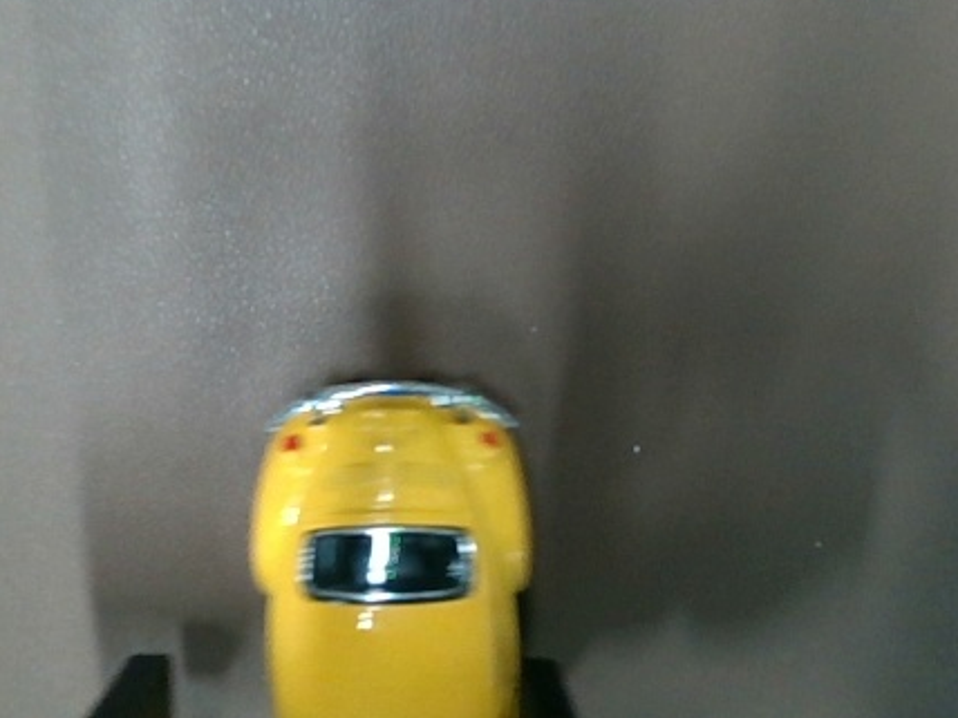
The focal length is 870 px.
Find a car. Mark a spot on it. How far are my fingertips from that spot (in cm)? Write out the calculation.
Where the fingertips would meet: at (342, 697), depth ≈ 16.4 cm
Car: at (392, 560), depth ≈ 12.4 cm
Ahead = object depth - fingertip depth = 12.4 - 16.4 = -4.0 cm
Right of the fingertips ≈ 1.0 cm
Down from the fingertips ≈ -3.5 cm
Straight-line distance = √(ahead² + right² + down²) = √((-4.0)² + 1.0² + (-3.5)²) = 5.4 cm
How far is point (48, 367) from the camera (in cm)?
15.5
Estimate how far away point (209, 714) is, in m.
0.171
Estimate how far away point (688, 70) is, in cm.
14.2
